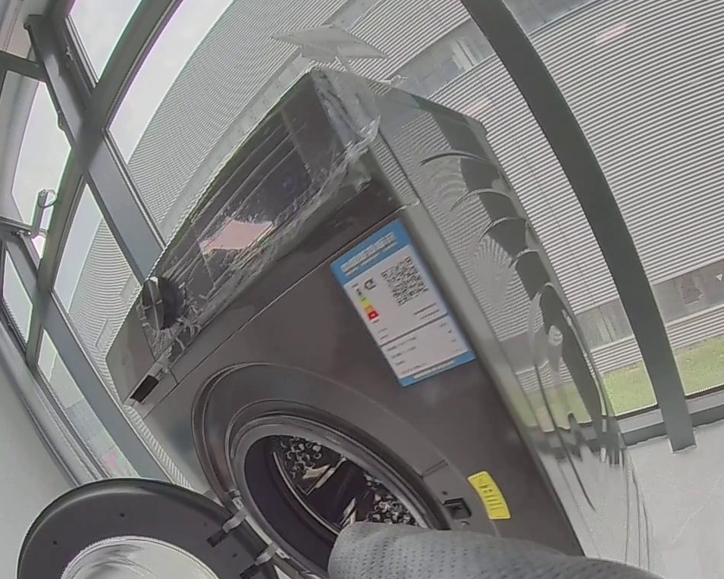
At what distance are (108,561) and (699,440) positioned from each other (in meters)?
1.253

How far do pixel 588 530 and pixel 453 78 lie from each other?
0.978m

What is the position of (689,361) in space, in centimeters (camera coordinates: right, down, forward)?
(84.4, 13.8, 80.1)

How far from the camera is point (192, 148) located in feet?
4.781

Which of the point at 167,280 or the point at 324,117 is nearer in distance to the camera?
the point at 324,117

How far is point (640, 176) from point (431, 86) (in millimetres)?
540

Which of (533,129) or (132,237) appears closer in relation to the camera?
(533,129)

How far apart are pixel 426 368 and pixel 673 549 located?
0.700 m

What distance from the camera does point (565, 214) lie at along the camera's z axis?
86.9 centimetres

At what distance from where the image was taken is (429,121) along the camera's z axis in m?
0.389

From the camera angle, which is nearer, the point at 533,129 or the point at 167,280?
the point at 167,280

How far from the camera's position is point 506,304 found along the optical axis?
1.086ft

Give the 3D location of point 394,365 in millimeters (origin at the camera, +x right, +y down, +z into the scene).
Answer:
(25, 58, 301)

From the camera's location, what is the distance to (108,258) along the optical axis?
199.2cm

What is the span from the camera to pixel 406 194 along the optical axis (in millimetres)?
278

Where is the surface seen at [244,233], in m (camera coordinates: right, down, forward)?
(-0.097, -0.048, 0.334)

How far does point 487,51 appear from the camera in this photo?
2.815 feet

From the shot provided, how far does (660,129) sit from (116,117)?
2029mm

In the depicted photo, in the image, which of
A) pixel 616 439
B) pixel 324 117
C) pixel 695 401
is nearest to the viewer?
pixel 324 117

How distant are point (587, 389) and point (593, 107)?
2.340 feet

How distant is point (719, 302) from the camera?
0.740m

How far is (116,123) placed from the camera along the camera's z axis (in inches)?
66.34

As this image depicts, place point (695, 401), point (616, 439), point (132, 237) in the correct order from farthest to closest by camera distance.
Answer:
point (132, 237) → point (695, 401) → point (616, 439)
